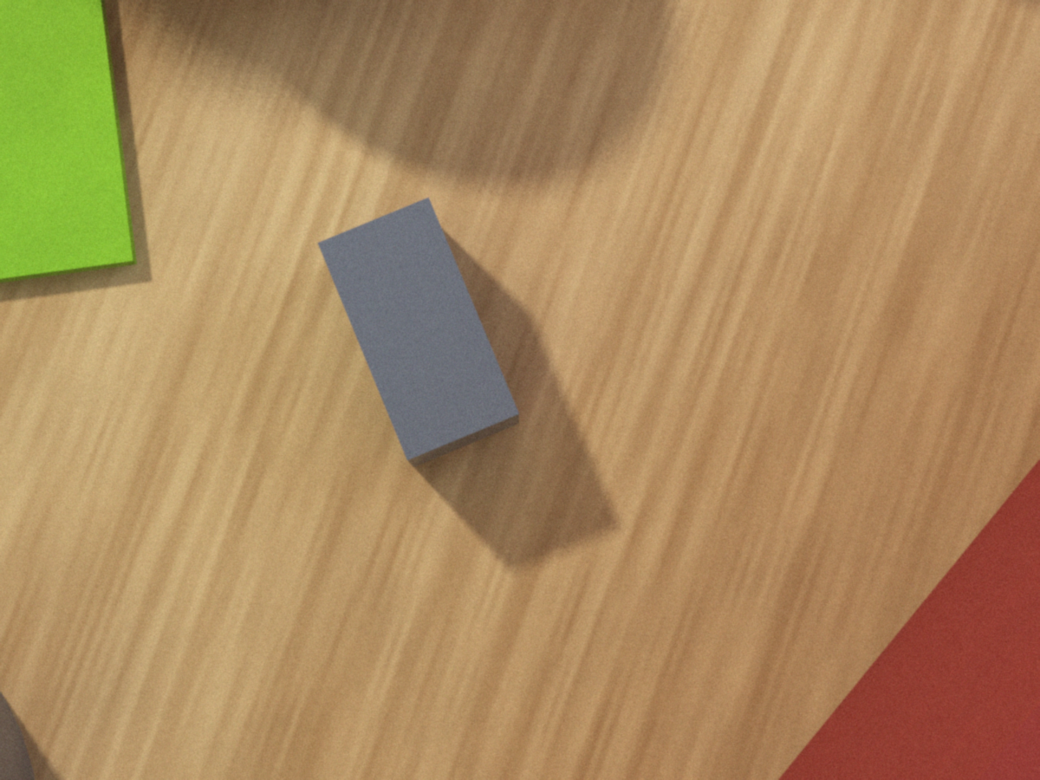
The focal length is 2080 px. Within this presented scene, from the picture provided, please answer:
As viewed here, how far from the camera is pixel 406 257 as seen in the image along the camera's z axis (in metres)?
0.36

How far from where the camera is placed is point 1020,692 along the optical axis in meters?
0.27

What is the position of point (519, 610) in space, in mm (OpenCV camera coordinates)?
(0, 40, 380)

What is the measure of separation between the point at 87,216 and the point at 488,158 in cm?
7.4

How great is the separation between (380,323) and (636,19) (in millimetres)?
79

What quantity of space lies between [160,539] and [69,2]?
10.1 centimetres

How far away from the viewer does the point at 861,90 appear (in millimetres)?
388

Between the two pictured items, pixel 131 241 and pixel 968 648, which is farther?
pixel 131 241

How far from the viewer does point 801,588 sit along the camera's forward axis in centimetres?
38.0

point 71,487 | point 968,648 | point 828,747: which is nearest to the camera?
point 968,648

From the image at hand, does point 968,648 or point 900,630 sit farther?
point 900,630

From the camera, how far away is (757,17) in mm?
389

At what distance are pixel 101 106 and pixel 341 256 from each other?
0.192 ft

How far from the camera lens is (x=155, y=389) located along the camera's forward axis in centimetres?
38.3

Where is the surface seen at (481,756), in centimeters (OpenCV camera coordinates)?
(-0.7, 6.6, 37.7)

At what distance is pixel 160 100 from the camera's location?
38.8 centimetres

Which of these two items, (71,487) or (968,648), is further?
(71,487)

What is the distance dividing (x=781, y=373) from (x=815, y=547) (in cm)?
3.3

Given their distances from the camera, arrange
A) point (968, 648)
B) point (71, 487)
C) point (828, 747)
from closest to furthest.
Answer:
1. point (968, 648)
2. point (828, 747)
3. point (71, 487)

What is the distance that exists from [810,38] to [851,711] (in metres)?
0.12

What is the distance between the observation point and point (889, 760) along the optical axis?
1.014 feet

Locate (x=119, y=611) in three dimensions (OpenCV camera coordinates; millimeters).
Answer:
(-73, 40, 379)

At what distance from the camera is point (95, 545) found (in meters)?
0.38
